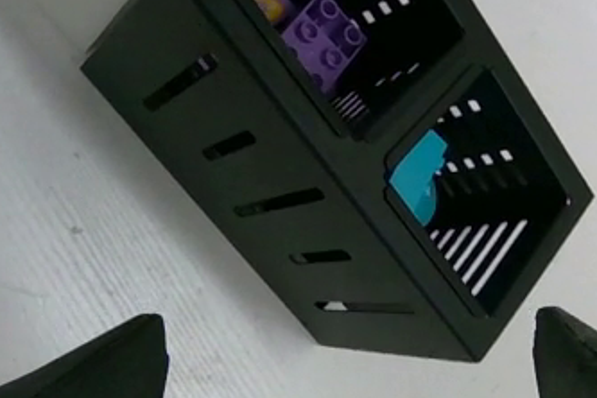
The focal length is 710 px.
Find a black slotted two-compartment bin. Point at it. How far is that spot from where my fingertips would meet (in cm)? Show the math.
Where the fingertips would meet: at (349, 326), depth ≈ 14.9 cm
Black slotted two-compartment bin: at (400, 99), depth ≈ 27.3 cm
Forward = object depth − fingertip depth = 27.3 − 14.9 = 12.4 cm
Right of the fingertips ≈ 1.5 cm
Down from the fingertips ≈ -7.1 cm
Straight-line distance = √(forward² + right² + down²) = √(12.4² + 1.5² + (-7.1)²) = 14.4 cm
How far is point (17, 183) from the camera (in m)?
0.312
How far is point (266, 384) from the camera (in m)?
0.373
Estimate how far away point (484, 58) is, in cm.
30.1
